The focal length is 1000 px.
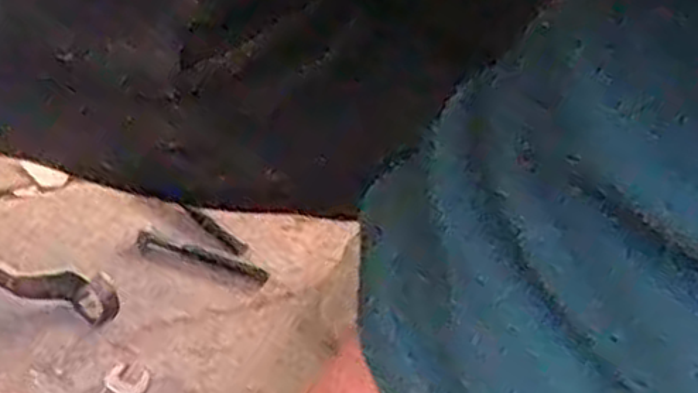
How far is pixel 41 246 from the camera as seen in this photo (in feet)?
2.22

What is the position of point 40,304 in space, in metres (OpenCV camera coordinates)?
(-0.197, 0.069, 0.627)

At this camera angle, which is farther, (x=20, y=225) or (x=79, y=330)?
(x=20, y=225)

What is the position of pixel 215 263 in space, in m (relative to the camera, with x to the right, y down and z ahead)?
(-0.093, 0.047, 0.690)

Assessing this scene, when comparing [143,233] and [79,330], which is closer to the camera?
[79,330]

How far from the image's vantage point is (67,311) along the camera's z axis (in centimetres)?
62.7

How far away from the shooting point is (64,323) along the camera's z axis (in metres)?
0.62

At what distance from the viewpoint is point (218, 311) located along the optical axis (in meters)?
0.66

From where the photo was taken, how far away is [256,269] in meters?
0.69

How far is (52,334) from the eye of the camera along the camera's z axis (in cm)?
61.9

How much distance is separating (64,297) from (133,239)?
0.07 m

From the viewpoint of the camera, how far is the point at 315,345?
0.64 metres

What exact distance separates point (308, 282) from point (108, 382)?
152 millimetres

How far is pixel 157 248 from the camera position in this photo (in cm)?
68.8

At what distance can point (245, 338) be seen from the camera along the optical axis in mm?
646

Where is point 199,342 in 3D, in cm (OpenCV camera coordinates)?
(-9.5, 9.4, 63.5)

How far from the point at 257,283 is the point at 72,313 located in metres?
0.13

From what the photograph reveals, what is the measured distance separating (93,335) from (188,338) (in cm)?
6.0

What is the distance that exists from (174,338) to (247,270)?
8.1cm

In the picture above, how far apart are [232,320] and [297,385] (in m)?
0.07

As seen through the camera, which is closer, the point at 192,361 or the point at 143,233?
the point at 192,361
